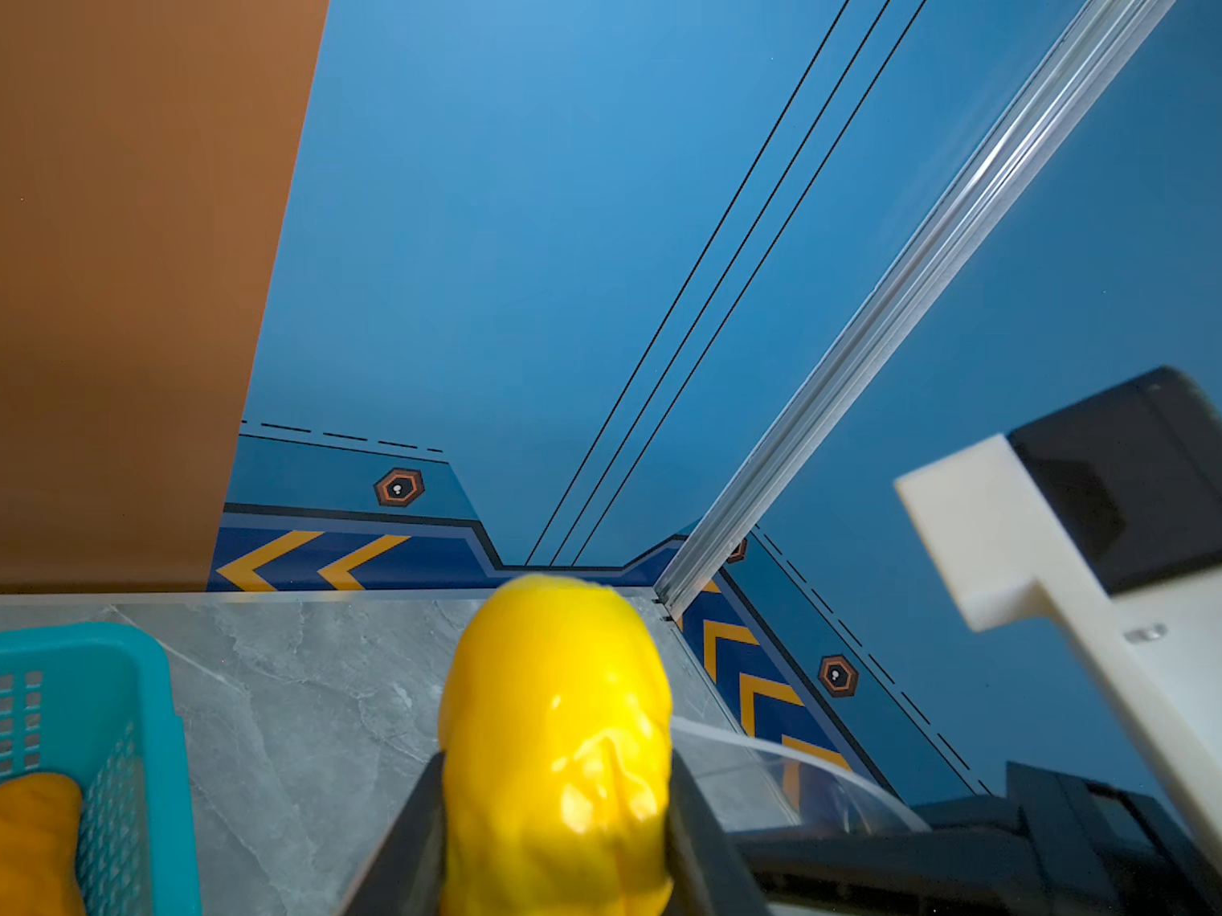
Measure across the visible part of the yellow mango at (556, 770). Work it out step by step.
Physical span ≈ 3.3 cm
Opposite edges: (443, 770), (669, 770)
Apparent span = 669 − 443 = 226 px
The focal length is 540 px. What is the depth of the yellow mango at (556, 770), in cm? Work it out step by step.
Depth = focal length × physical span ÷ apparent span = 540 × 3.3 ÷ 226 = 7.9 cm
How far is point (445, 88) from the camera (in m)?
0.322
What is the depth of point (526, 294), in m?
0.430
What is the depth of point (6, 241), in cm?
28.2
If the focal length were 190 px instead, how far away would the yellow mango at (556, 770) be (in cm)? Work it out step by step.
Depth = focal length × physical span ÷ apparent span = 190 × 3.3 ÷ 226 = 2.8 cm
